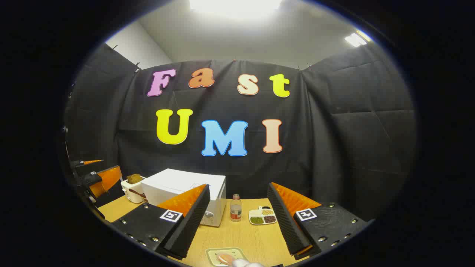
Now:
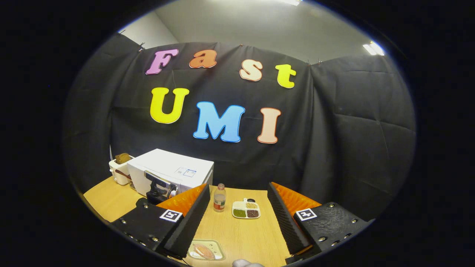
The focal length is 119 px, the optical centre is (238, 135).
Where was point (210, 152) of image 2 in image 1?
[221, 167]
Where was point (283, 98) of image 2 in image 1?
[281, 107]
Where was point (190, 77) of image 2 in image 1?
[191, 97]
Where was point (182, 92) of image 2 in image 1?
[185, 112]
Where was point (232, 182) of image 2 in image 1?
[247, 193]
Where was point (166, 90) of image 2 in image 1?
[170, 112]
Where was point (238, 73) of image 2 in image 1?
[236, 89]
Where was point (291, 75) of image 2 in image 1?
[285, 84]
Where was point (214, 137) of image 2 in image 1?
[222, 153]
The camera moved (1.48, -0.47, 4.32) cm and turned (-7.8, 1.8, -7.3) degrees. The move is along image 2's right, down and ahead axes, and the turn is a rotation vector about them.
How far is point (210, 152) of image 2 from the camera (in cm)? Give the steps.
In image 1: (221, 167)
Lens distortion: too large to triangulate
Depth ≈ 85.5 cm
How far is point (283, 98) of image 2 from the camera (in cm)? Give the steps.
In image 1: (281, 107)
Lens distortion: too large to triangulate
Depth ≈ 86.0 cm
